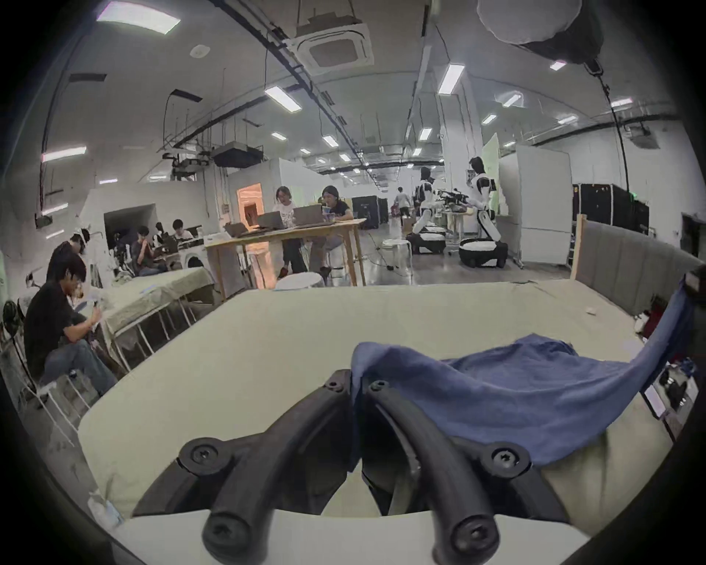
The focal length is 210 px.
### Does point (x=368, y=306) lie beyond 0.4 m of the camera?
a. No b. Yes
b

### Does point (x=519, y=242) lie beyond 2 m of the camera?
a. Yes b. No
a

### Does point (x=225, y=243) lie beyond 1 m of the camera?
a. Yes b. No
a

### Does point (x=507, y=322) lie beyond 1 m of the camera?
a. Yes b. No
b

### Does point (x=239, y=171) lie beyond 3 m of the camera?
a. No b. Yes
b

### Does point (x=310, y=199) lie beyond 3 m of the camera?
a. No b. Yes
b

